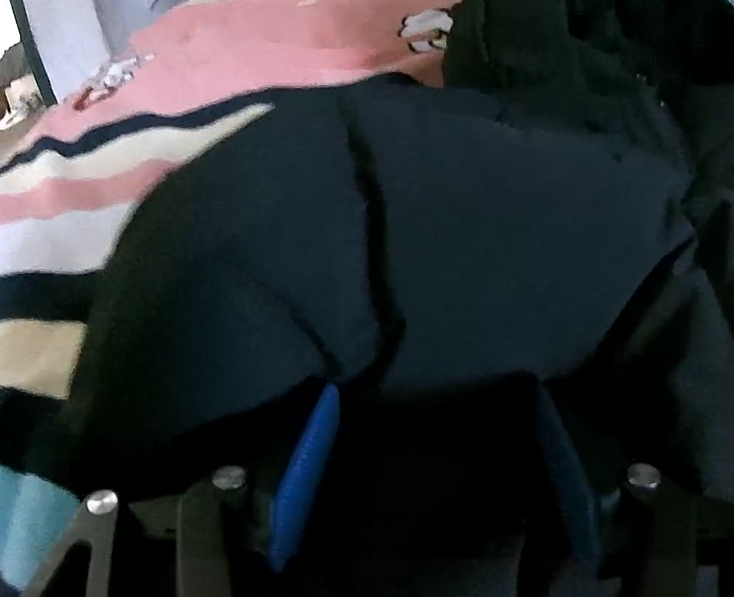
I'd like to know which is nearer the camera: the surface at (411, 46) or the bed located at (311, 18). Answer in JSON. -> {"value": "surface at (411, 46)"}
